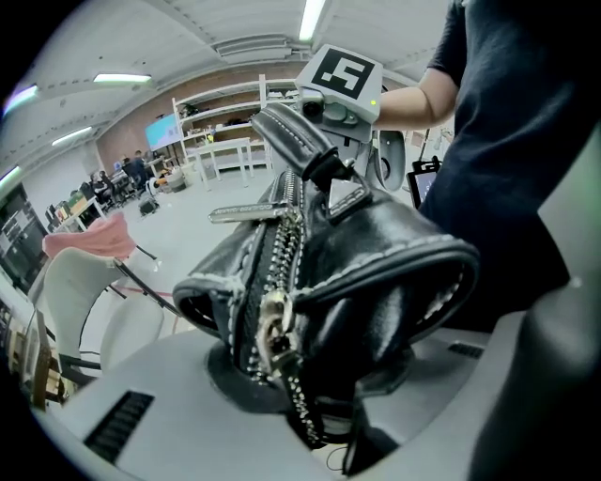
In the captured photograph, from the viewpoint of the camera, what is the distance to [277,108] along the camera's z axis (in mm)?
103

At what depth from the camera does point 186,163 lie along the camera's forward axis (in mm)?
2585

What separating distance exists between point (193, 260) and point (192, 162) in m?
2.89

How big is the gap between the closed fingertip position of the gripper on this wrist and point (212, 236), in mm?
1764

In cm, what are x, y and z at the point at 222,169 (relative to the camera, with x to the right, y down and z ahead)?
(-183.7, -161.0, 282.1)

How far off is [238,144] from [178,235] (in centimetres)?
179.6

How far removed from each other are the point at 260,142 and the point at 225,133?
818 mm

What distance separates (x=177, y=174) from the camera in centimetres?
223.6

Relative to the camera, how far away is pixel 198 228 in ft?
5.18

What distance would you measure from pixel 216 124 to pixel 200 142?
23.14 inches

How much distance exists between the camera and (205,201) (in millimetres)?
2020

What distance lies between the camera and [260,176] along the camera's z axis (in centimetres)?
267.5

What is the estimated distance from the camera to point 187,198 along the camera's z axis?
2110mm

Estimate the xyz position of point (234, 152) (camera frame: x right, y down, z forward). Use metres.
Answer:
(-1.526, -1.962, 2.732)

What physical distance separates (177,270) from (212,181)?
7.102 ft

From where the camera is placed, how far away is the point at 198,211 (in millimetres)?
1817

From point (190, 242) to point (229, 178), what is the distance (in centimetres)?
177.4

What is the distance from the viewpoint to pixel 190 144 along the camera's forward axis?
255.7 cm

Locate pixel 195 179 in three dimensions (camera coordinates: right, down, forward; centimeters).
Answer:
(-240.2, -134.9, 263.2)
